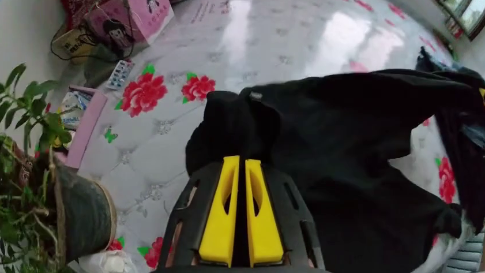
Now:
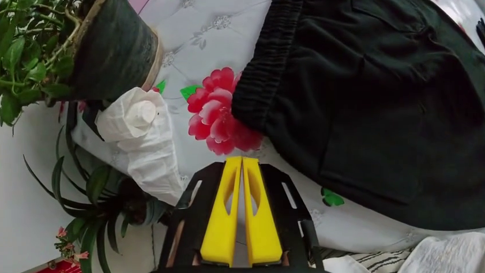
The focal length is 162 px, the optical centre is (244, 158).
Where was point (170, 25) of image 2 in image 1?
[115, 181]
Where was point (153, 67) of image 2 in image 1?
[112, 228]
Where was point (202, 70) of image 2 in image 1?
[149, 236]
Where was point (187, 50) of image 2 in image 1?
[134, 213]
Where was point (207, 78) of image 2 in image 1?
[154, 244]
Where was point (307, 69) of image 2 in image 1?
hidden
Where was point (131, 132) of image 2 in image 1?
out of view
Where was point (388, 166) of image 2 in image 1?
out of view
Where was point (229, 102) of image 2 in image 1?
hidden
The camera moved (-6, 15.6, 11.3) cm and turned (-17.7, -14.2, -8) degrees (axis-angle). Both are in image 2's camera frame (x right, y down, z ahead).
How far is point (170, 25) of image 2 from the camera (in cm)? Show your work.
Match in image 1: (115, 181)
Lens distortion: too large to triangulate
Depth by eye ~ 20.9 cm
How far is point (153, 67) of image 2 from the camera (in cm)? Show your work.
Match in image 1: (112, 228)
Lens distortion: too large to triangulate
Depth by eye ~ 19.9 cm
